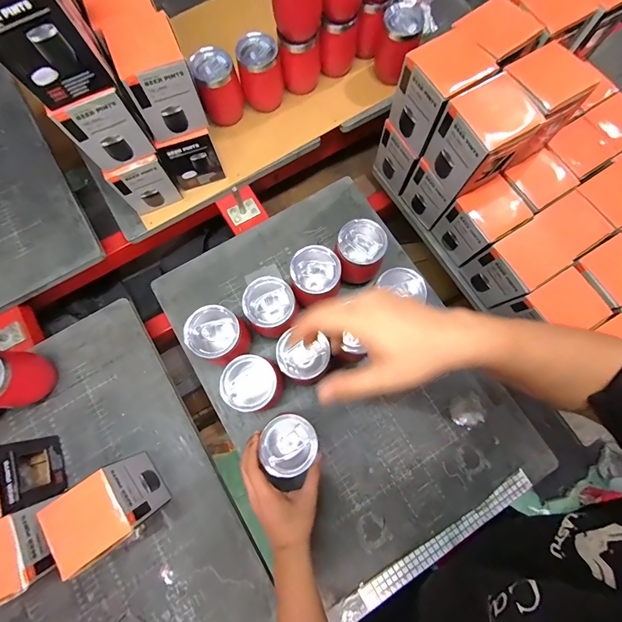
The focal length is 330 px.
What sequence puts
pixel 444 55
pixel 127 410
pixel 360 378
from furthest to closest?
pixel 127 410 > pixel 444 55 > pixel 360 378

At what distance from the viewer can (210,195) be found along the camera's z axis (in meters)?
0.674

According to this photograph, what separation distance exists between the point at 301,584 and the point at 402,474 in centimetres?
22.2

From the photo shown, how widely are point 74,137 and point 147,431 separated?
0.460 m

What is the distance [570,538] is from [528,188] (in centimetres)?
50.9

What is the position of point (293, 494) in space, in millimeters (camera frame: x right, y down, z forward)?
(-24, 254, 465)

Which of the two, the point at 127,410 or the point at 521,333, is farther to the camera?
the point at 127,410

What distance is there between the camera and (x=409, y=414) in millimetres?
569

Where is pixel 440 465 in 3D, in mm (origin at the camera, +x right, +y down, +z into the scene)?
(217, 257, 553)

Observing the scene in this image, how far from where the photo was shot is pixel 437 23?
72.4 centimetres

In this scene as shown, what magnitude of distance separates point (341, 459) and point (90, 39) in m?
0.668

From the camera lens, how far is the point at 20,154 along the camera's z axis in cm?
68.7

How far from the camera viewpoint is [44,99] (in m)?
0.407

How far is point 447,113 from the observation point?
43.4 cm

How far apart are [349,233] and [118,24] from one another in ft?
1.417

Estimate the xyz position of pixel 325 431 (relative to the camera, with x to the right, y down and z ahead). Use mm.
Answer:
(25, 202, 561)

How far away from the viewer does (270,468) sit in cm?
44.8

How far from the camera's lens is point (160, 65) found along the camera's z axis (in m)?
0.445

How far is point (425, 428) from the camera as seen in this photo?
1.853 feet

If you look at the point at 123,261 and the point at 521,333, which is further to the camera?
the point at 123,261

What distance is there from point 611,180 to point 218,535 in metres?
0.850

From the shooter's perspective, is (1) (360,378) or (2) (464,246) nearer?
(1) (360,378)

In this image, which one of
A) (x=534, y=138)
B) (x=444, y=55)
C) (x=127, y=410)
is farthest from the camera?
(x=127, y=410)
